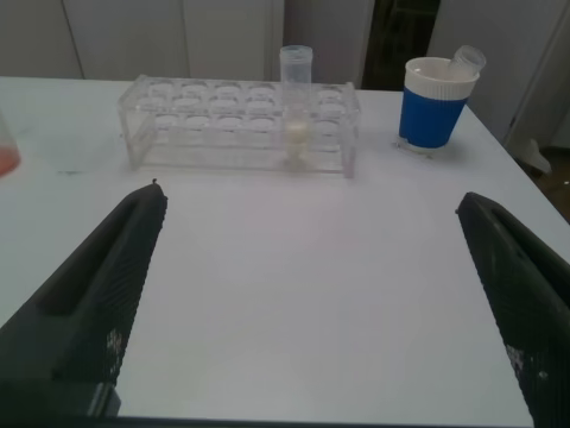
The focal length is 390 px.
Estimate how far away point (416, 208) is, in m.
0.376
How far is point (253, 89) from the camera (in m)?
0.422
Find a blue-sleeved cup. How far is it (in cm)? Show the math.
Pixel: (437, 88)
Edges: (407, 146), (447, 60)
Apparent span = sqrt((447 - 407)**2 + (146 - 60)**2) = 95 px
Actual span ~ 10.5 cm
Distance from the camera = focal length * actual span / apparent span = 390 * 10.5 / 95 = 43.1 cm
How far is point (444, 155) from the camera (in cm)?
45.6
